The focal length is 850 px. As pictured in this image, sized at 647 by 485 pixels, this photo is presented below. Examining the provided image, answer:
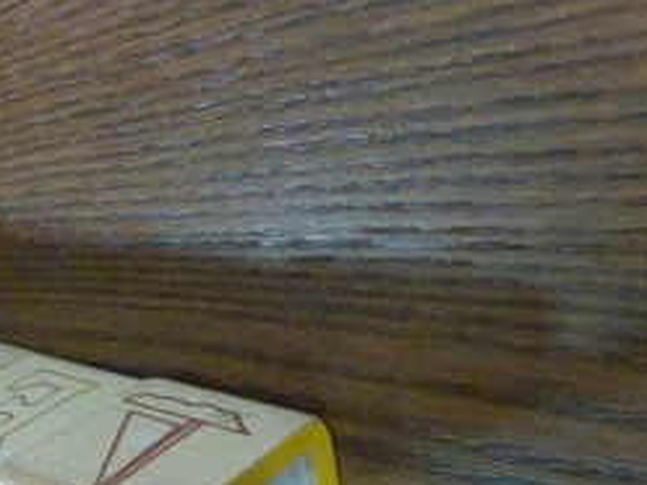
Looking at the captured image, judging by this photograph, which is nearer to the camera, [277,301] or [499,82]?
[499,82]

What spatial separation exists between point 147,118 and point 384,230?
0.04 meters

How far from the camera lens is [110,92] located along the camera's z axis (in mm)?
110

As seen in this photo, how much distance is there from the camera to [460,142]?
83 millimetres

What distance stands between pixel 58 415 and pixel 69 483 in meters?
0.02

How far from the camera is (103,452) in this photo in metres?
0.10

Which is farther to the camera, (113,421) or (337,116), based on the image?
(113,421)

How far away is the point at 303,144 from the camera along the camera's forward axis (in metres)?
0.10

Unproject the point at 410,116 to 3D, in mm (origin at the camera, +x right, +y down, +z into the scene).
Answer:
(8, -12, 85)

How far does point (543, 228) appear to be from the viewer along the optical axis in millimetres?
80

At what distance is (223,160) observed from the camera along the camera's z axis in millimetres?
102

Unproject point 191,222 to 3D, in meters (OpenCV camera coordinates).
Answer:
(-0.017, -0.002, 0.109)

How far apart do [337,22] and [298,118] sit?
12mm

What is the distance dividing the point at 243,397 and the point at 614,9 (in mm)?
68

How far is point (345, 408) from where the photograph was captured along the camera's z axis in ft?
0.34

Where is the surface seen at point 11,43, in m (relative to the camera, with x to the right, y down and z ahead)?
(-0.044, -0.028, 0.120)

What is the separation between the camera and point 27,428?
11.5cm

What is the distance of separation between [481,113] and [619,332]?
0.02 metres

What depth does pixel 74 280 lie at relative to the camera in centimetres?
13.0

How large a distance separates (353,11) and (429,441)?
0.157 feet

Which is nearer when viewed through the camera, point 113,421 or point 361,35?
point 361,35
